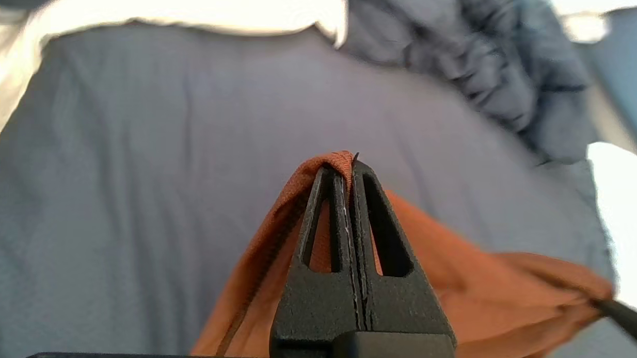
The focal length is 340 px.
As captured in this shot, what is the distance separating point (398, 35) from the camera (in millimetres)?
741

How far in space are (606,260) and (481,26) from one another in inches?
28.41

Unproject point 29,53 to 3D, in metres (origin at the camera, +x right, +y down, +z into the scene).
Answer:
(-0.384, -0.167, 0.446)

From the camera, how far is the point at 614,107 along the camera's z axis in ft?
4.899

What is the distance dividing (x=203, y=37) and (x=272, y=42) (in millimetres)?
129

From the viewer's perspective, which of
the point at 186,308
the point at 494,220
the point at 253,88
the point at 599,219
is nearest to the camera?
the point at 186,308

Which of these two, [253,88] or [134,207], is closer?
[134,207]

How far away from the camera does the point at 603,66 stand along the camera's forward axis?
58.72 inches

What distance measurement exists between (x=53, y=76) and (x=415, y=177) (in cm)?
59.0

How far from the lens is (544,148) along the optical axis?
3.145 feet

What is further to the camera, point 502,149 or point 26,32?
point 502,149

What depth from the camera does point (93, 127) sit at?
0.393 meters

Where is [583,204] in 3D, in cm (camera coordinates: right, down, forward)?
(80.3, 7.6, 102.6)

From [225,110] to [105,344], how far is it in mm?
327

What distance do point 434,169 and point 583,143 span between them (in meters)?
0.569

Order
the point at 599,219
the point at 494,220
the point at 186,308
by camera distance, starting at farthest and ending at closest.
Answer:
the point at 599,219 > the point at 494,220 > the point at 186,308

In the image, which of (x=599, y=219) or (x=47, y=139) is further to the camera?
(x=599, y=219)

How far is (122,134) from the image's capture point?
406 mm

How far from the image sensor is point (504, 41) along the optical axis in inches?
35.03

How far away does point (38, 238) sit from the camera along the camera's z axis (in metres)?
0.335

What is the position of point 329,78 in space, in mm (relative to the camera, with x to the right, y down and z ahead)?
(21, -200, 673)

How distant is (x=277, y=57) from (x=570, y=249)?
855 mm

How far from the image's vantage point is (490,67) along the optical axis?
0.874m
